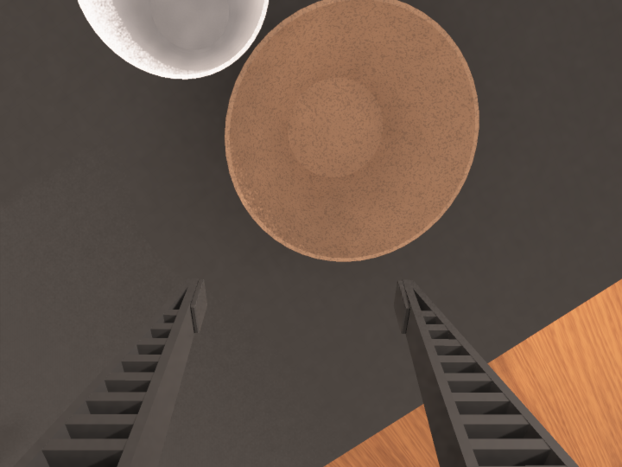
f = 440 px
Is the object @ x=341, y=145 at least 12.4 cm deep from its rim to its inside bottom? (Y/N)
N.
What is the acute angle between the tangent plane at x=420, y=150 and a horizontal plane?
51°.
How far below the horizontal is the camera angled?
66°.
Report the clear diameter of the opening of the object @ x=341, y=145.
16.1 cm.
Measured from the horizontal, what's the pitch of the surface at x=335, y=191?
48°.
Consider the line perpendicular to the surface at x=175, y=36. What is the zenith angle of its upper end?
0°.
